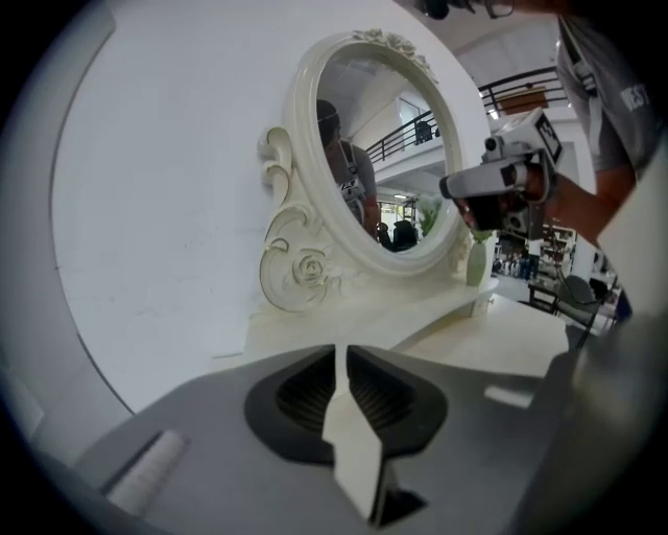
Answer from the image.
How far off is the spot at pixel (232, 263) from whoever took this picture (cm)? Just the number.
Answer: 25.6
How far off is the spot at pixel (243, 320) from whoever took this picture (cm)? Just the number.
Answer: 27.8
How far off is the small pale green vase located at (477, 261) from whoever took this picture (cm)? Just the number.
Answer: 39.1
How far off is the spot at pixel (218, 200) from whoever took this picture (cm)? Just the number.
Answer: 21.7
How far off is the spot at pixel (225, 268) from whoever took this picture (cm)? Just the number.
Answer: 25.3
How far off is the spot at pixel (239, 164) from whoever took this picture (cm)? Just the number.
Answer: 20.7
